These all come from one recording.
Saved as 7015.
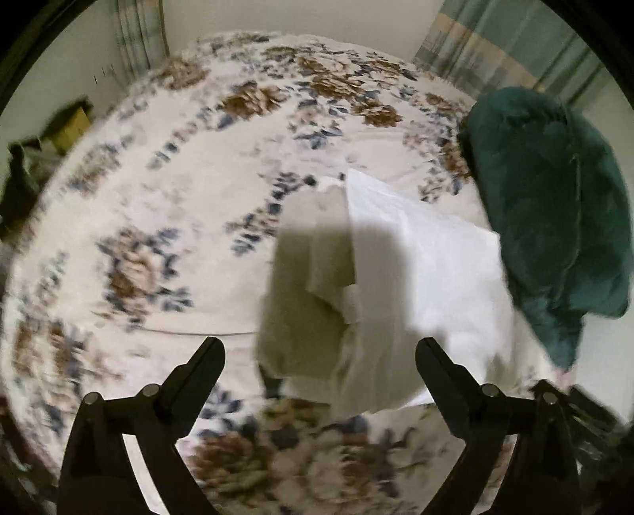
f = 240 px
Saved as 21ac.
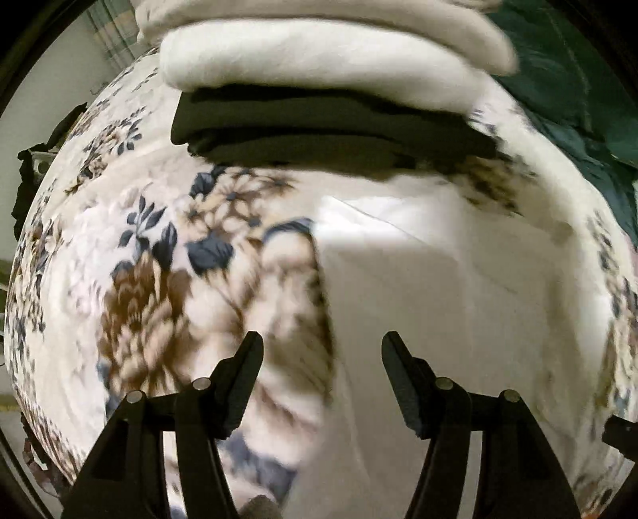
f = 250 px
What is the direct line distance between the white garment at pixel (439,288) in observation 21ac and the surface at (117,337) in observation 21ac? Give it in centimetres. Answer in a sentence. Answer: A straight line from the white garment at pixel (439,288) in observation 21ac to the surface at (117,337) in observation 21ac would be 33.9 cm long.
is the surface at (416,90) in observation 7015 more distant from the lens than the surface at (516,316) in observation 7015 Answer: Yes
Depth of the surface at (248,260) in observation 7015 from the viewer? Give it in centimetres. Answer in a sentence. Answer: The depth of the surface at (248,260) in observation 7015 is 35.8 cm.
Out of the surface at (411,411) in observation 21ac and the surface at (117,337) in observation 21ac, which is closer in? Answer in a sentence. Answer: Of the surface at (411,411) in observation 21ac and the surface at (117,337) in observation 21ac, the shallower in depth is the surface at (411,411) in observation 21ac.
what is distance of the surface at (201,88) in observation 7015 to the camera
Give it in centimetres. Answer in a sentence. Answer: The surface at (201,88) in observation 7015 lies at roughly 47.2 cm from the camera.
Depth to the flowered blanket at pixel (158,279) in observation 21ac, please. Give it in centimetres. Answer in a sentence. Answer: Looking through the camera, the flowered blanket at pixel (158,279) in observation 21ac is about 21.3 cm away.
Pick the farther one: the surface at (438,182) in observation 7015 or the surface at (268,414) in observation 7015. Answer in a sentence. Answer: Comparing how far the surface at (438,182) in observation 7015 and the surface at (268,414) in observation 7015 are from the camera, the farther is the surface at (438,182) in observation 7015.
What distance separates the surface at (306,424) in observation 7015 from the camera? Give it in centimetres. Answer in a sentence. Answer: The surface at (306,424) in observation 7015 has a depth from the camera of 30.3 cm.
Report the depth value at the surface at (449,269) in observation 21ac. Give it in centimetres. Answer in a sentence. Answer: The distance between the lens and the surface at (449,269) in observation 21ac is 21.1 cm.
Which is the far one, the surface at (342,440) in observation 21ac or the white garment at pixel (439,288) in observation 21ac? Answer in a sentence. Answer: Comparing the white garment at pixel (439,288) in observation 21ac and the surface at (342,440) in observation 21ac, the more distant object is the white garment at pixel (439,288) in observation 21ac.
